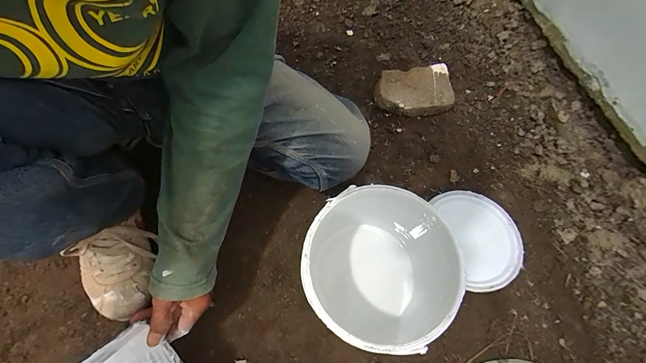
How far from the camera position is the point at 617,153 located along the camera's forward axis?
53.6 cm

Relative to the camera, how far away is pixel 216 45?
11.37 inches

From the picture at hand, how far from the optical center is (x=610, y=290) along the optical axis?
0.495 m

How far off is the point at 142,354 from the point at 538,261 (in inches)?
24.67

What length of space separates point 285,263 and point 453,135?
1.423 feet

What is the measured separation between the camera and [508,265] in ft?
1.620

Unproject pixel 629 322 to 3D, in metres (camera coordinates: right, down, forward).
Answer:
(0.499, 0.229, 0.476)

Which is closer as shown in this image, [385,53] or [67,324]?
[67,324]

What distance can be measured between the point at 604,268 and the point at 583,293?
6.1 cm

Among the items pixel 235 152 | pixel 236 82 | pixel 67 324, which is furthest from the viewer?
pixel 67 324

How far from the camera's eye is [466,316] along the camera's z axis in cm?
47.2

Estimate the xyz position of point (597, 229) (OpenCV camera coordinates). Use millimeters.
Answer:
(503, 88, 535)

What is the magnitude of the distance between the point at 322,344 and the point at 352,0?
783 millimetres

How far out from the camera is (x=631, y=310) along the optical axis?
48.1 cm

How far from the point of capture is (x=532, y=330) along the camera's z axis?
0.471 m

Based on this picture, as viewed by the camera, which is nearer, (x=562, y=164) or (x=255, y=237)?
(x=255, y=237)

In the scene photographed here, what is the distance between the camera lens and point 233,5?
0.875 feet

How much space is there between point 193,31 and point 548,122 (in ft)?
2.262

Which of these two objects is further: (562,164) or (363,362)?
(562,164)

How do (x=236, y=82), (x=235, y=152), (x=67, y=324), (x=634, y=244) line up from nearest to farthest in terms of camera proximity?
(x=236, y=82), (x=235, y=152), (x=67, y=324), (x=634, y=244)

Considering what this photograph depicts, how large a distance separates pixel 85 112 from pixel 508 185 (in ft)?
2.251

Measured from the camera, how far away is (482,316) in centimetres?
47.4

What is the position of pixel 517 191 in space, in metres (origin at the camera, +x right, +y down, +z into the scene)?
(0.382, 0.020, 0.575)
